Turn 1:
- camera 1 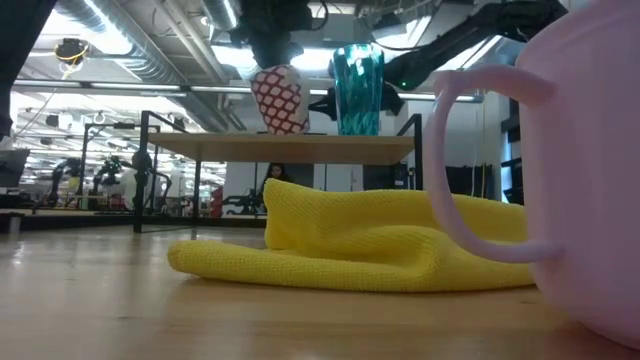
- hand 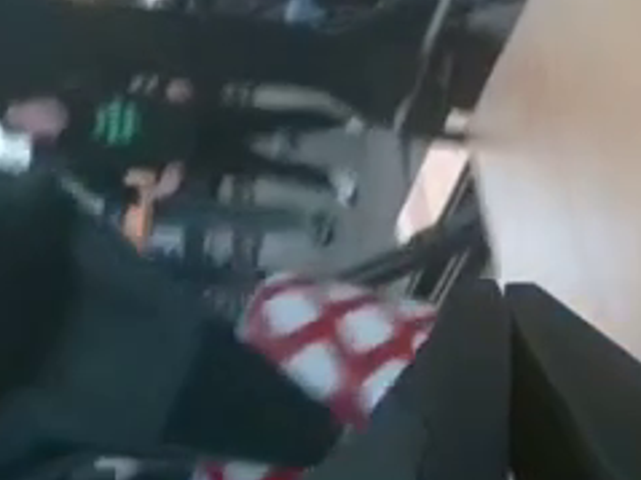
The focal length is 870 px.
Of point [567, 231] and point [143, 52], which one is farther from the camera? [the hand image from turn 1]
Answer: point [143, 52]
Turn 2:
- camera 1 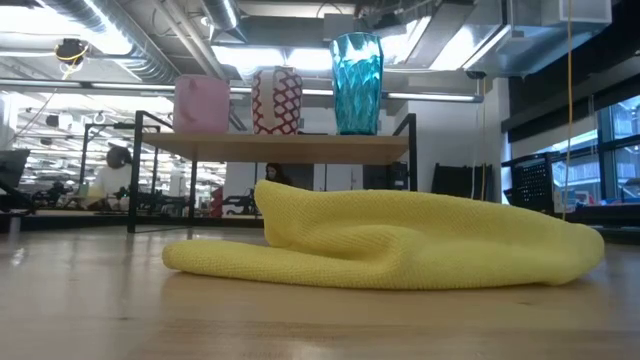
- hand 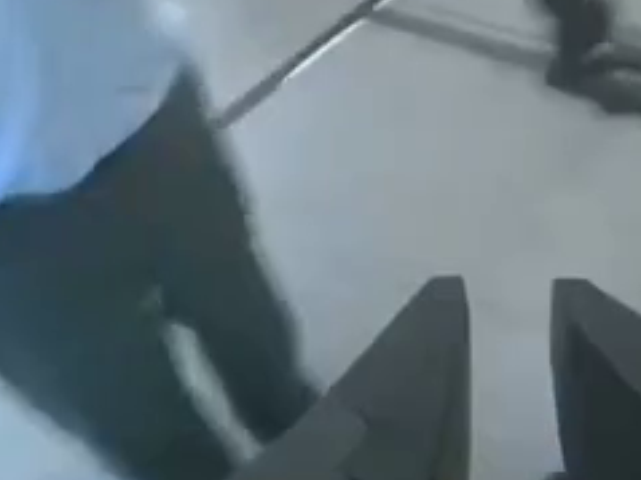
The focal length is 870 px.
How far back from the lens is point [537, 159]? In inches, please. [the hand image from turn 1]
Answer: 12.9 inches
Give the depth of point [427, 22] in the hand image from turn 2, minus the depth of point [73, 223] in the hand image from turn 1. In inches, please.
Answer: 96.8 inches
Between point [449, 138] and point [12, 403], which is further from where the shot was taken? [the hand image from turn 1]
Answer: point [449, 138]
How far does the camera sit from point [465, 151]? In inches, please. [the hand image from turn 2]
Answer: 85.4 inches
